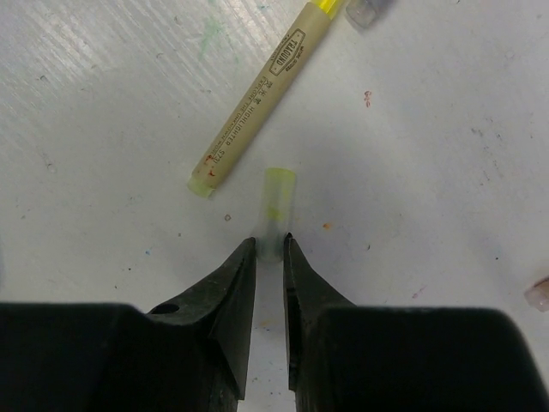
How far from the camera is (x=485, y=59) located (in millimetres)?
130

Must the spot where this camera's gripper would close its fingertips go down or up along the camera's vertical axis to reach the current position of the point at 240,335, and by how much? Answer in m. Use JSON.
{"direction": "down", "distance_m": 0.025}

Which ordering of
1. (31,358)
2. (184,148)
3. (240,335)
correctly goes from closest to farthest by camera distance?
1. (31,358)
2. (240,335)
3. (184,148)

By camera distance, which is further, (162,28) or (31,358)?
(162,28)

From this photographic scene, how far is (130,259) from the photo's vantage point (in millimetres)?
152

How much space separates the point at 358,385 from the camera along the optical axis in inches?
1.21

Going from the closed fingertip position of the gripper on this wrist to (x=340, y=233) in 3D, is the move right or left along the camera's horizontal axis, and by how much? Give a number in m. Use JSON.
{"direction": "right", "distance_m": 0.032}

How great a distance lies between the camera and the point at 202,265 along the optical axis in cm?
15.4

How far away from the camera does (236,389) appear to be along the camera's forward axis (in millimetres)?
106

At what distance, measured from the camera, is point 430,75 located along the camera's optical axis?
131 mm

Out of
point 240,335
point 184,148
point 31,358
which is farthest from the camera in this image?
point 184,148

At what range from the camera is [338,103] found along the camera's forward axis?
133 millimetres

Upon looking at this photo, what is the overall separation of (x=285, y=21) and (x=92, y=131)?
86 mm

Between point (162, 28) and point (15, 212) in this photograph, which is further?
point (15, 212)

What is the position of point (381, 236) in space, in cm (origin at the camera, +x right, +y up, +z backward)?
(4.5, -1.4, -15.2)

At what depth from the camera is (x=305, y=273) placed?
0.338 feet

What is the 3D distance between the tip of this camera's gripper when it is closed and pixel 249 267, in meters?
0.019

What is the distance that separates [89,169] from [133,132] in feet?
0.082

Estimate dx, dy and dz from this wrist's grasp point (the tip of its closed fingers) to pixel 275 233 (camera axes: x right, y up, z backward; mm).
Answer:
(3, 6, 0)

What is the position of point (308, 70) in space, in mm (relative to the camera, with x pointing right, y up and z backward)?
(10, 51, -129)

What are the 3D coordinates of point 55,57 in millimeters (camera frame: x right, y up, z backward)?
(-84, 55, -125)

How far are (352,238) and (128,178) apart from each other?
10.0cm

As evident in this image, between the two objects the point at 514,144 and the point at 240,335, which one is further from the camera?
the point at 514,144

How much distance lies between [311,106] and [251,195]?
0.044 meters

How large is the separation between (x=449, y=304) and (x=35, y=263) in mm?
195

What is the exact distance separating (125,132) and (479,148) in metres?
0.146

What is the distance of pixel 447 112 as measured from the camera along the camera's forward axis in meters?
0.136
